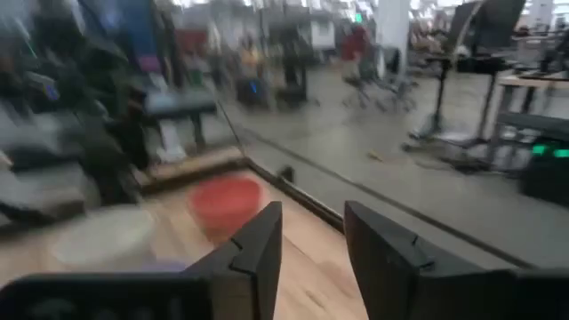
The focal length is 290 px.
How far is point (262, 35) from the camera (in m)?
4.389
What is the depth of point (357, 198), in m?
2.343
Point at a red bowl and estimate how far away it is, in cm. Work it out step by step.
Position in the image: (226, 196)
Edge pixels: (199, 220), (256, 182)
Apparent span = √((256 - 199)² + (220 - 182)²) = 69 px
Real span ≈ 14.9 cm
Distance from the camera = focal length · real span / apparent span = 290 · 14.9 / 69 = 62.6 cm
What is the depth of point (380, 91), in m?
4.786
